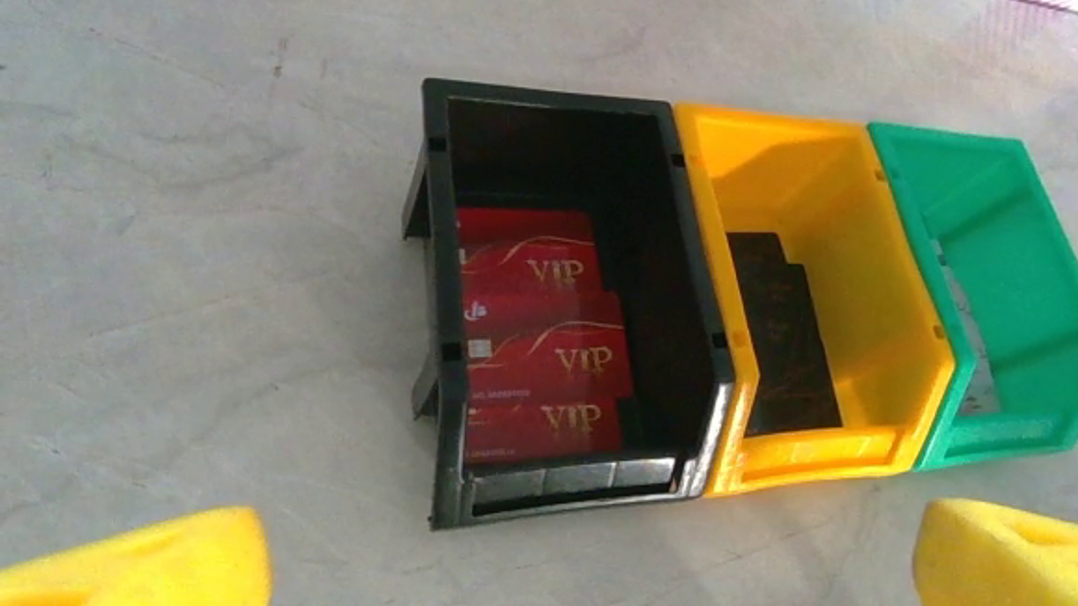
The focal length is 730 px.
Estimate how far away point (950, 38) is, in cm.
61.3
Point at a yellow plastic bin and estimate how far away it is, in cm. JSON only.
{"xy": [781, 125], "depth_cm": 37.8}
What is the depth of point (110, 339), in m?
0.300
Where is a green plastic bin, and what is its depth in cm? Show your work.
Position in the image: (1032, 283)
Opposite edges: (980, 136), (1024, 455)
Span in pixels = √((1024 - 980)² + (455 - 136)²) = 322 px
Actual span ≈ 18.4 cm
Distance from the camera = focal length × actual span / span in pixels = 730 × 18.4 / 322 = 41.7 cm
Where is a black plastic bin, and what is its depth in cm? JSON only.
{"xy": [549, 97], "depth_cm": 33.3}
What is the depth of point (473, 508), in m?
0.286
